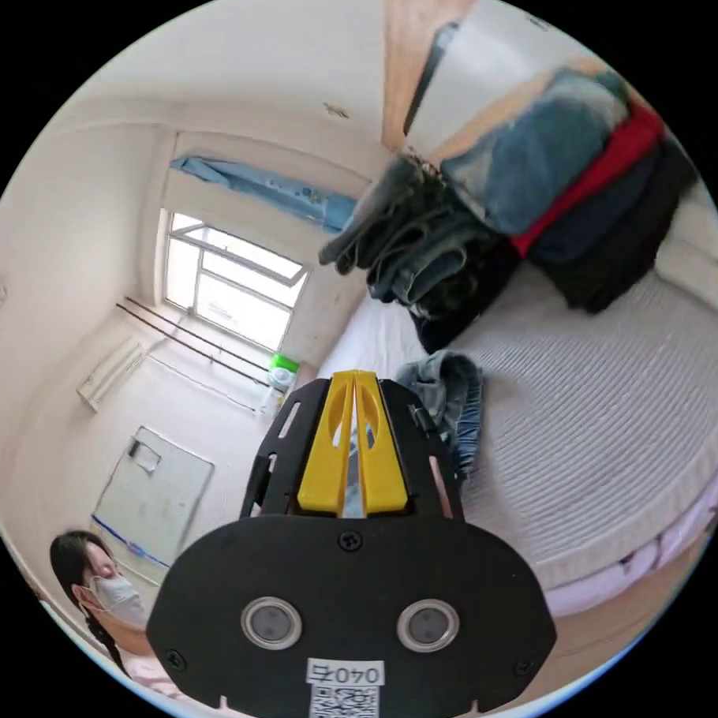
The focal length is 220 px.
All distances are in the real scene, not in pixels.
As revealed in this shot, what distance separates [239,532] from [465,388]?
40.1 cm

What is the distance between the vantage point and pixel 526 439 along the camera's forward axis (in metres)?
0.25

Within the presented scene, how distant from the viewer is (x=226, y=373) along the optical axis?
251.4cm

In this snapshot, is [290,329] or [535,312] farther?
[290,329]

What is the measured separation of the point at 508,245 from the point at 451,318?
0.21m

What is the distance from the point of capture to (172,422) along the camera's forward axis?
5.866ft

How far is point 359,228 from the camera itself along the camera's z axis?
0.31 meters

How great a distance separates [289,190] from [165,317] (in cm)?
250.4

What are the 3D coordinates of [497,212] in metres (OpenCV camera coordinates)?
(0.160, -0.170, 0.197)

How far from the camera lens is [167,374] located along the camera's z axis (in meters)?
2.08

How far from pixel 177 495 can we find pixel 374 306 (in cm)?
240.6

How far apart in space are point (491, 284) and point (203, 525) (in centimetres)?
249.6

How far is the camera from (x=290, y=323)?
2.62m

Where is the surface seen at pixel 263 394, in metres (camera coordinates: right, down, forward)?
(-1.193, 0.430, 2.590)

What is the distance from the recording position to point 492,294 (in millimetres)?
436

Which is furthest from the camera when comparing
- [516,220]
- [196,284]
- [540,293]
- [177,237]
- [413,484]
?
[196,284]

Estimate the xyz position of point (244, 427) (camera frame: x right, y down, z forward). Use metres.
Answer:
(-1.271, 0.753, 2.211)

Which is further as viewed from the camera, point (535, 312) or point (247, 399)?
point (247, 399)

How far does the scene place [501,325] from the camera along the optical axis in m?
0.40

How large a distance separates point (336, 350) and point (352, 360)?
0.86 metres

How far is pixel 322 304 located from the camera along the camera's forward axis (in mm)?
2427

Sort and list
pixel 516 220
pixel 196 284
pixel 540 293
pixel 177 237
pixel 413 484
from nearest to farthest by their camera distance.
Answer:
pixel 413 484 < pixel 516 220 < pixel 540 293 < pixel 177 237 < pixel 196 284

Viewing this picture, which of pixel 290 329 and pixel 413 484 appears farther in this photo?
pixel 290 329
